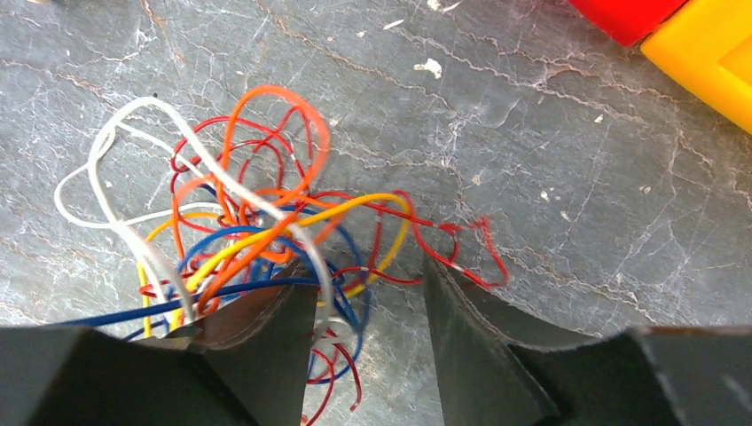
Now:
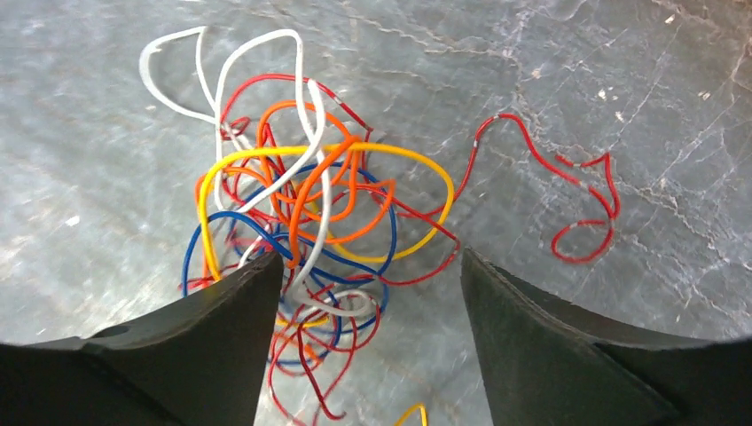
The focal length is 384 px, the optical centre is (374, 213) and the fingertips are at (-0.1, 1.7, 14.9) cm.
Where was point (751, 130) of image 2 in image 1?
[697, 219]
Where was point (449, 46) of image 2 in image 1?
[387, 161]
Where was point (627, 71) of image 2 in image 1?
[565, 171]
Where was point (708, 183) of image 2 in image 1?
[665, 275]
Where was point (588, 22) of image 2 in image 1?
[520, 127]
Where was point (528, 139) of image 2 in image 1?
[477, 245]
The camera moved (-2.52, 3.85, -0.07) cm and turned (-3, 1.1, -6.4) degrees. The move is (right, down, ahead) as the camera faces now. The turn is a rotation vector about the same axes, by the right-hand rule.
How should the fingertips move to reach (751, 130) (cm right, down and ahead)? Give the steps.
Same point in image 1: (697, 219)
Lens distortion: small
Corrected for the turn = (697, 219) rotated by (3, -1.1, 6.4) degrees = (683, 234)
Parallax in y = 234 - 130 = 104 px
Pixels from centre = 234 - 213 = 21 px
Depth = (focal length × move down - pixels from centre × move ahead) / parallax = (384 × 3.85 - 21 × (-0.07)) / 104 = (1478.4 - (-1.47)) / 104 = 1479.87 / 104 = 14.2 cm
Right of the camera ≈ 14.1 cm
Down from the camera ≈ -3.1 cm
From the fingertips = (right, down, depth) - fingertips = (14.1, -3.1, 14.2) - (-0.1, 1.7, 14.9) = (14.2, -4.8, -0.7) cm
Would closing now pinch that exact spot? no
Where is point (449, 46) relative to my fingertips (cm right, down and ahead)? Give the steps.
Same point in image 1: (387, 161)
Lens distortion: small
Corrected for the turn = (387, 161) rotated by (3, -1.1, 6.4) degrees = (387, 142)
Parallax in y = 142 - 46 = 96 px
Pixels from centre = 142 - 213 = -71 px
Depth = (focal length × move down - pixels from centre × move ahead) / parallax = (384 × 3.85 - (-71) × (-0.07)) / 96 = (1478.4 - 4.97) / 96 = 1473.43 / 96 = 15.3 cm
Right of the camera = (x - centre x) × depth / focal length = (449 - 374) × 15.3 / 384 = 3.0 cm
Down from the camera = (y - centre y) × depth / focal length = (46 - 213) × 15.3 / 384 = -6.7 cm
From the fingertips = (right, down, depth) - fingertips = (3.0, -6.7, 15.3) - (-0.1, 1.7, 14.9) = (3.1, -8.4, 0.4) cm
Would closing now pinch that exact spot? no
